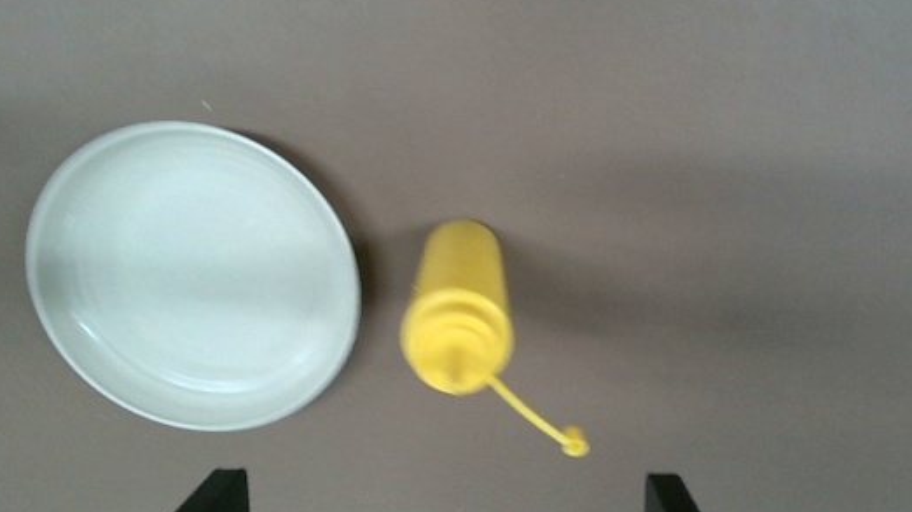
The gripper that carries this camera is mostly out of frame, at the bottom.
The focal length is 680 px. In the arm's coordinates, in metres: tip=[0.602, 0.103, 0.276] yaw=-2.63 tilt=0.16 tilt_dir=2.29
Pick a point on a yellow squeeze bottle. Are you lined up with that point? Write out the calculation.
Yellow squeeze bottle: pixel (455, 304)
Going straight down, the gripper lands at: (460, 287)
Gap right in the picture ≈ -0.002 m
Gap up in the picture ≈ -0.004 m
Picture right, in the arm's axes = (cos(yaw), sin(yaw)) = (cos(-2.63), sin(-2.63)) = (-0.872, -0.490)
Picture up, in the arm's axes = (-sin(yaw), cos(yaw)) = (0.490, -0.872)
Move = gap right × picture right + gap up × picture up = -0.002 × (-0.872, -0.490) + (-0.004) × (0.490, -0.872) = (0.000, 0.004) m
Target = tip + move = (0.602, 0.103) + (0.000, 0.004) = (0.602, 0.107) m
Length of the move = √(0.000² + 0.004²) = 0.004 m
Lined up (within 0.02 m)? 0.004 < 0.02, so yes
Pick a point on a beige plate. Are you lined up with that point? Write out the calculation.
Beige plate: pixel (193, 271)
Going straight down, the gripper lands at: (460, 287)
Gap right in the picture ≈ -0.171 m
Gap up in the picture ≈ -0.028 m (measured parallel to the ground, though from here the point appears above the landing spot)
Picture right, in the arm's axes = (cos(yaw), sin(yaw)) = (cos(-2.63), sin(-2.63)) = (-0.872, -0.490)
Picture up, in the arm's axes = (-sin(yaw), cos(yaw)) = (0.490, -0.872)
Move = gap right × picture right + gap up × picture up = -0.171 × (-0.872, -0.490) + (-0.028) × (0.490, -0.872) = (0.135, 0.108) m
Target = tip + move = (0.602, 0.103) + (0.135, 0.108) = (0.737, 0.211) m
Length of the move = √(0.135² + 0.108²) = 0.173 m
Lined up (within 0.02 m)? 0.173 ≥ 0.02, so no
